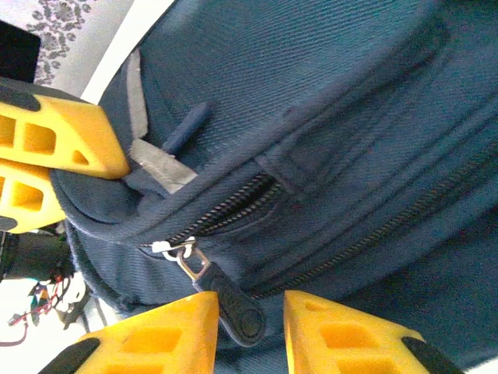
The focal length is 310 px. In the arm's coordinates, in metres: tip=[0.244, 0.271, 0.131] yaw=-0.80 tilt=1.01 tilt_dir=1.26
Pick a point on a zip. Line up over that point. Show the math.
Zip: at (226, 206)
Where the gripper would land: (251, 306)
Gap right in the picture ≈ 0.005 m, after correcting for the viewing angle (in raw pixels, the point is left of the landing spot)
Gap up in the picture ≈ 0.026 m
Picture right, in the arm's axes = (cos(yaw), sin(yaw)) = (cos(-0.80), sin(-0.80)) = (0.697, -0.717)
Picture up, in the arm's axes = (-sin(yaw), cos(yaw)) = (0.717, 0.697)
Move = gap right × picture right + gap up × picture up = 0.005 × (0.697, -0.717) + 0.026 × (0.717, 0.697) = (0.022, 0.015) m
New position = tip + move = (0.244, 0.271) + (0.022, 0.015) = (0.266, 0.286) m
Length of the move = √(0.022² + 0.015²) = 0.027 m
Lined up to begin with (within 0.02 m)? 0.027 ≥ 0.02, so no
